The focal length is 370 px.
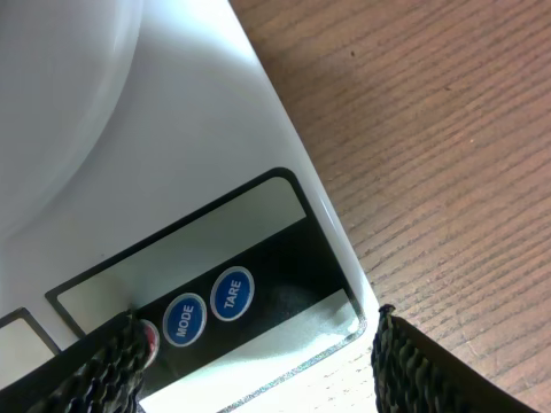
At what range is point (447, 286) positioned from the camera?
0.128 metres

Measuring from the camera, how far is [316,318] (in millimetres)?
104

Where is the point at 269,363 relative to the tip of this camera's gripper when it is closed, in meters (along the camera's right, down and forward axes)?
(0.002, 0.010, 0.009)

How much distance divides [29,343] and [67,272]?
0.021 m

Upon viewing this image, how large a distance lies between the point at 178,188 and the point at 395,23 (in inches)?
3.33

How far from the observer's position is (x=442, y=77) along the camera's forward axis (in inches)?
4.74

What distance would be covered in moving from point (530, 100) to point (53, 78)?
0.140 m

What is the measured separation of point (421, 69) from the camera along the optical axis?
0.391 ft

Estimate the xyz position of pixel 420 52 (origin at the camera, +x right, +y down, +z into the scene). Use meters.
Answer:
(0.046, -0.049, 0.118)

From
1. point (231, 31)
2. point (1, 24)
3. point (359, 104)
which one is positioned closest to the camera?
point (1, 24)

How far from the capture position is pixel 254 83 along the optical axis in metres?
0.090

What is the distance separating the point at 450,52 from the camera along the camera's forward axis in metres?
0.120

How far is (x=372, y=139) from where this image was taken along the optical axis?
0.119 metres

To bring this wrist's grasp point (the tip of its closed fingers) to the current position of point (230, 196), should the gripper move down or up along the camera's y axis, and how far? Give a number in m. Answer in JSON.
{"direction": "up", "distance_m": 0.036}

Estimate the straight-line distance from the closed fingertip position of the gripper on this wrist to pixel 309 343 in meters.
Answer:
0.018

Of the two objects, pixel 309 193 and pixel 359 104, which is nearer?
pixel 309 193

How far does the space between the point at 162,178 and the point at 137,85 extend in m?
0.022

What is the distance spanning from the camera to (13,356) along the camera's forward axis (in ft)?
0.293

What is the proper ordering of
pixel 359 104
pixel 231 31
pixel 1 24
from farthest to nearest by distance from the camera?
1. pixel 359 104
2. pixel 231 31
3. pixel 1 24

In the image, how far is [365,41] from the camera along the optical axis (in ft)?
0.379

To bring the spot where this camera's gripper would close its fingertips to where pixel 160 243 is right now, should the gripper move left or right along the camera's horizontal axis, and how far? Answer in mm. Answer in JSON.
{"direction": "left", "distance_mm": 24}

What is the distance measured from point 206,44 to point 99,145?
0.113 ft

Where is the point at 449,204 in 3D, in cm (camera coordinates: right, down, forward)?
(5.7, -0.1, 12.5)

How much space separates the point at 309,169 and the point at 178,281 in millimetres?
44

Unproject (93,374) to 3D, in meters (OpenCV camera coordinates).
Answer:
(-0.035, 0.032, 0.070)

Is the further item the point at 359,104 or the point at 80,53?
the point at 359,104

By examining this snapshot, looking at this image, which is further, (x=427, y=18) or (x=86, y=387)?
(x=427, y=18)
